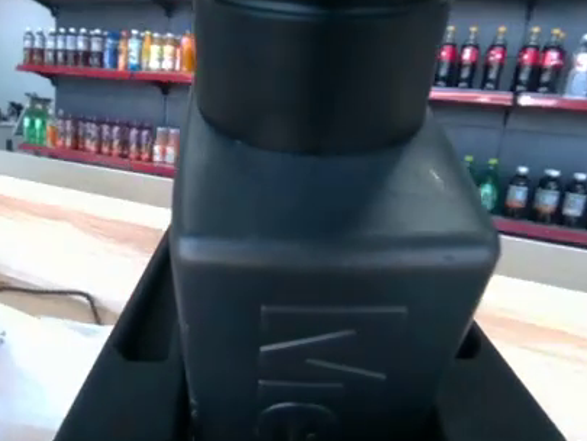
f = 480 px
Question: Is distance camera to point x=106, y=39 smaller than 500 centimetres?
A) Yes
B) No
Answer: A

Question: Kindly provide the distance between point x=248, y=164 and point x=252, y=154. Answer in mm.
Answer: 2 millimetres

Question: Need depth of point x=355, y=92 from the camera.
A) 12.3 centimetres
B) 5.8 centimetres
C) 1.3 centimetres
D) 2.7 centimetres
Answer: B

